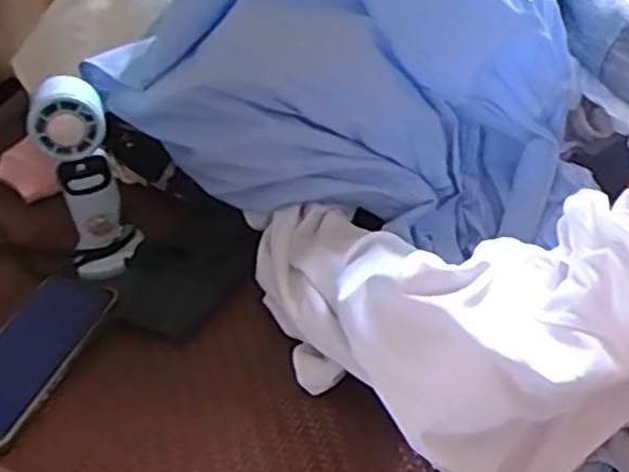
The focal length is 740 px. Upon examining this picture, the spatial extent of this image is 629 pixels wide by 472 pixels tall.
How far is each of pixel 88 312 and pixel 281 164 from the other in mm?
210

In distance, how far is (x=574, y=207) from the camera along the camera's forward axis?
1.516 ft

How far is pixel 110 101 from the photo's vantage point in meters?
0.680

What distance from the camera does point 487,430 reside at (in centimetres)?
41.3

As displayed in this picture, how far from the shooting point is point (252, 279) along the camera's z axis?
24.41 inches

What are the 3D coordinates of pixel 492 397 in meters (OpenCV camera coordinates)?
(0.099, 0.090, 0.406)

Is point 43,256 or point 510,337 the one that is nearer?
point 510,337

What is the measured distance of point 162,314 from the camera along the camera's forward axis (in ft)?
2.017

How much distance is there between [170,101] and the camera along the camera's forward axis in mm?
662

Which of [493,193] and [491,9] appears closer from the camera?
[491,9]

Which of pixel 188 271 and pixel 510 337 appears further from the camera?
pixel 188 271

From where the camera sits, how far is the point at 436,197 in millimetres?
636

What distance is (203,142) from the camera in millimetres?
648

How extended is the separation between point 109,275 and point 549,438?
395 mm

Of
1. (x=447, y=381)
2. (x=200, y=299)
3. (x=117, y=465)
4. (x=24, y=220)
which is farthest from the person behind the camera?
(x=24, y=220)

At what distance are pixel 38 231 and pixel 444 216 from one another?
1.294 ft

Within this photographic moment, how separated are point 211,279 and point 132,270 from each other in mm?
74

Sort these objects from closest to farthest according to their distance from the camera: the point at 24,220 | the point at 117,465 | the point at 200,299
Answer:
the point at 117,465
the point at 200,299
the point at 24,220

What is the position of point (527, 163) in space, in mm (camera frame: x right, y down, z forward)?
(185, -63, 633)

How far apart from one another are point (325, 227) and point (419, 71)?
0.500ft

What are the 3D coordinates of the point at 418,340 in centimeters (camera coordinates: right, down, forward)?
(6.0, 6.0, 42.0)

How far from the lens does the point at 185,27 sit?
2.111ft

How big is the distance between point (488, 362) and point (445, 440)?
54mm
